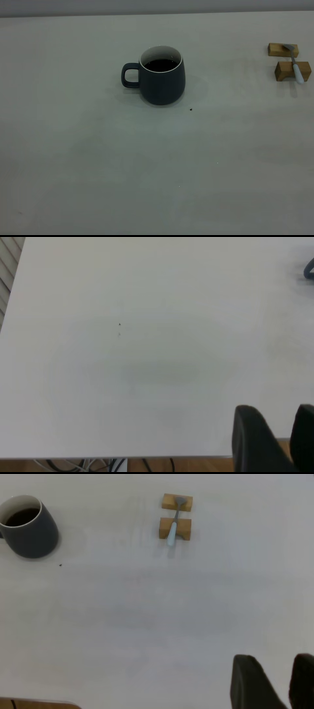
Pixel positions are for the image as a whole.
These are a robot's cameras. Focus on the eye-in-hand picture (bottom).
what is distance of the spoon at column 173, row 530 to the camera The depth is 56.3 centimeters.
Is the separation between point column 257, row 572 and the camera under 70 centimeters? Yep.
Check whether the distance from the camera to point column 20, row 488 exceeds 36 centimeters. Yep.
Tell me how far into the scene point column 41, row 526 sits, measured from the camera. The camera is 52.0 centimeters from point column 41, row 526.
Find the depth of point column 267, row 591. 52.4 centimeters or so.
